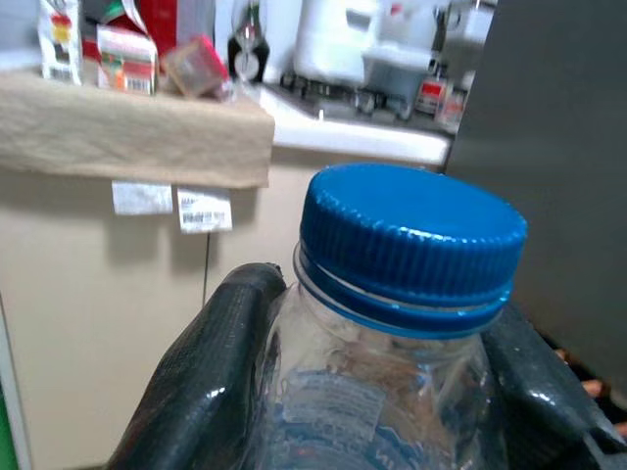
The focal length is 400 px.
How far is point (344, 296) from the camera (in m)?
0.06
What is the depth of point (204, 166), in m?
0.52
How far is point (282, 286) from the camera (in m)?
0.08
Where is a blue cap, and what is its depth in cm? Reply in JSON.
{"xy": [379, 217], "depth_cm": 5.6}
